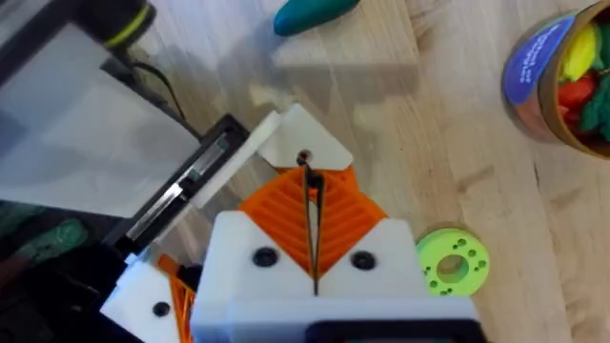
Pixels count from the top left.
camera to the screw at 304,155 distance pls
[A] 1.8 in
[B] 5.1 in
[C] 3.0 in
[D] 8.5 in
D
How far into the scene is the surface at 594,169, counting from the camera?
[A] 15.6 in
[B] 31.5 in
A
Need depth of the surface at 437,80 from the camera.
[A] 26.4 in
[B] 8.0 in
[C] 48.1 in
[D] 14.6 in
D
